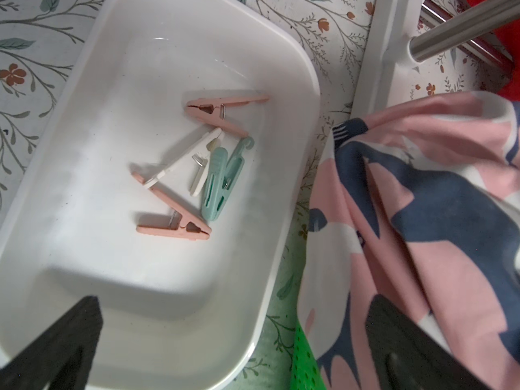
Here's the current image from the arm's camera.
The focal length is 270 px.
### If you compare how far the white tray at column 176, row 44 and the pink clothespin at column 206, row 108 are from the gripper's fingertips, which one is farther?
white tray

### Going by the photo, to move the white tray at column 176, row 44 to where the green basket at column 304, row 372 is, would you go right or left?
right

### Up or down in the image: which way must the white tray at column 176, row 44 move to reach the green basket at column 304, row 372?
down

